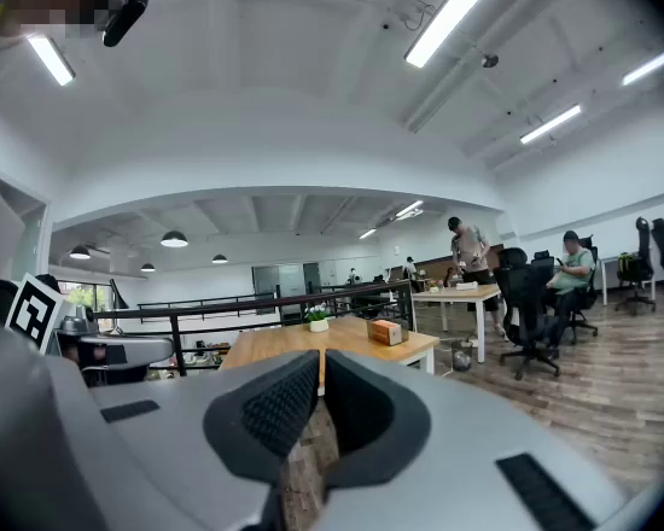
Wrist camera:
### Can you see whether pixel <471, 286> or pixel <279, 245> is farther from the camera?
pixel <279, 245>

### how far pixel <245, 284> from pixel <465, 238>
(Unit: meters)
6.33

### Depth estimate for pixel <174, 123>, please. (Unit: meters)
1.45

### Along the viewing direction, how far away is pixel <226, 168>, in meters?
1.62

### I'd like the distance from the camera to pixel <245, 284>. (Unit: meters)
6.07

### Which is closer to the camera if you compare pixel <190, 157> and pixel <465, 238>?
pixel <190, 157>

### Estimate, in the real 3D scene, the distance from pixel <226, 168> to pixel <190, 157>. (Unit: meters)
0.48

### How far is pixel <471, 286> away from pixel <174, 123>, in meters?
4.35

